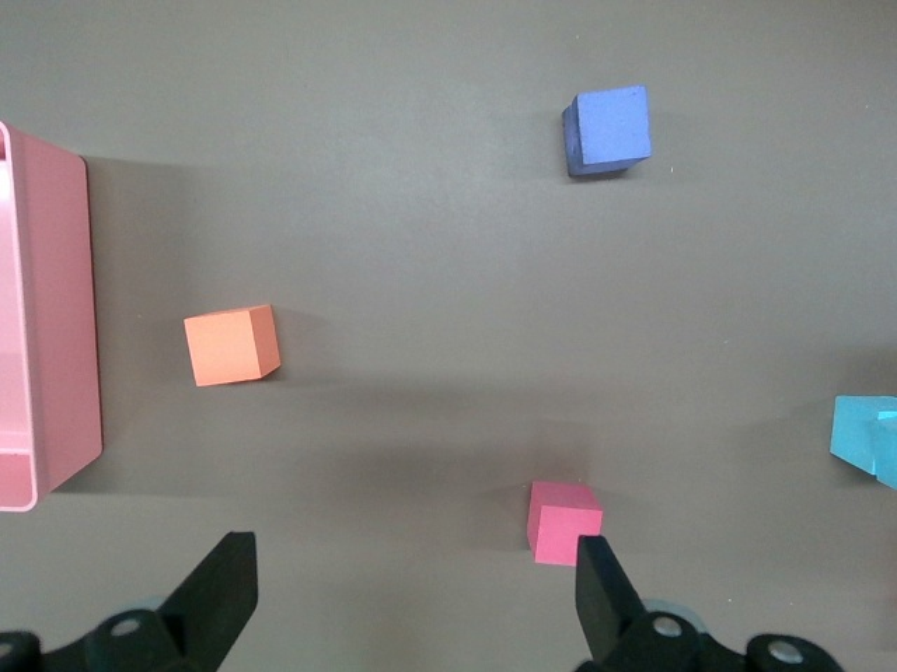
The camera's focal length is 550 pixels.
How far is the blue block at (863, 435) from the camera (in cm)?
53.5
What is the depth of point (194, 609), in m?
0.114
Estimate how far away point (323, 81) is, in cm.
50.5
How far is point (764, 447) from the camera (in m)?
0.562
